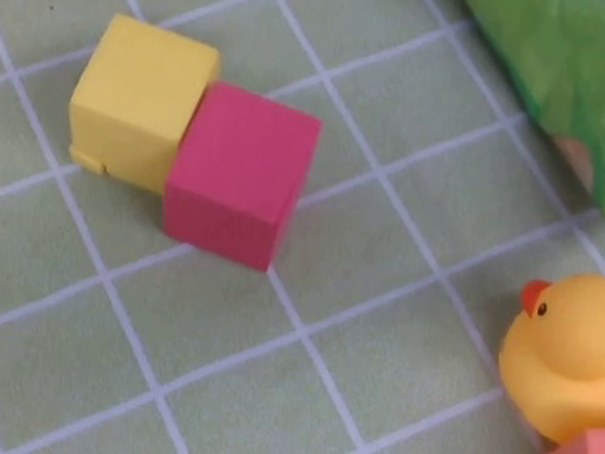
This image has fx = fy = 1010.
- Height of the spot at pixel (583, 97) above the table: 0.031 m
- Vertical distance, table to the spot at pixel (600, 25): 0.047 m
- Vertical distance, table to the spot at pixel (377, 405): 0.000 m
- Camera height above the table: 0.296 m
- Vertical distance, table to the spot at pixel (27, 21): 0.000 m
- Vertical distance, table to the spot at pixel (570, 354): 0.036 m
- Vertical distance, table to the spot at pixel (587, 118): 0.029 m
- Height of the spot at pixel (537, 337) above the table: 0.030 m
